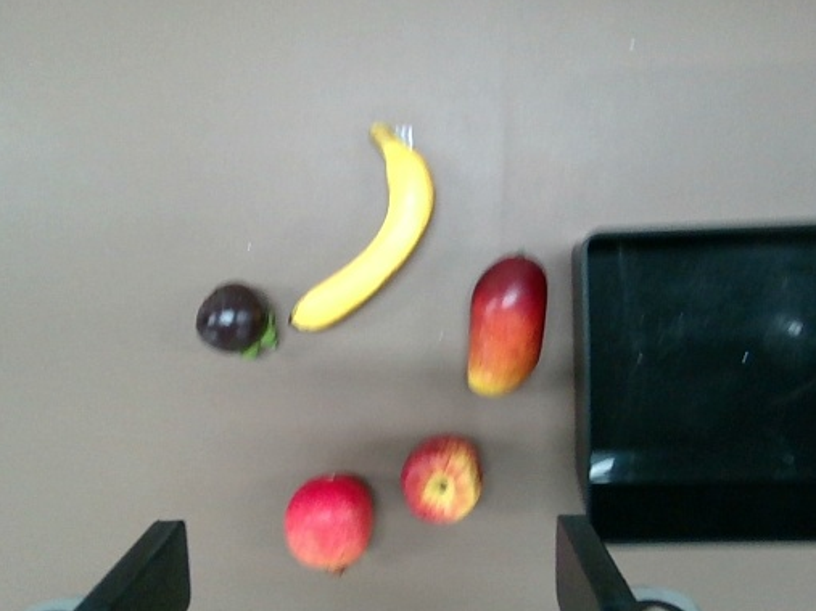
jaws-to-dark purple fruit at (237, 317) translation (inches; positive means right and up and forward) = (-5.5, 0.5, 14.1)
gap fingertips the apple at (440, 478) (inches) = 14.2
in-plane offset from the tool axis to the banana at (333, 298) (inches; positive means right and up) = (-2.3, 1.1)
gripper tip distance to the small all-red round fruit at (330, 515) (inches) = 15.0
the banana at (333, 298) offset from the jaw tips along pointing direction (inches) = 14.5
